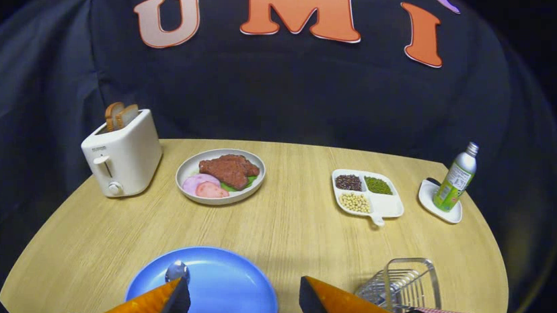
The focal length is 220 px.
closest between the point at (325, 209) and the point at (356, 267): The point at (356, 267).
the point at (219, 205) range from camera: 16.3 inches.
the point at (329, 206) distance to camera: 16.9 inches.
